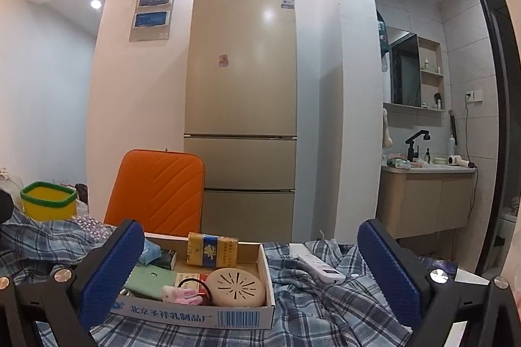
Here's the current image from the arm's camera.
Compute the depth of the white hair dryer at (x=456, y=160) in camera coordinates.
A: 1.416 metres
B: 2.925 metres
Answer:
A
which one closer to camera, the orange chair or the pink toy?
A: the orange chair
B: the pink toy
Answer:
B
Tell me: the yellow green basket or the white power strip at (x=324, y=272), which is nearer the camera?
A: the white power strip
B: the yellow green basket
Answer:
A
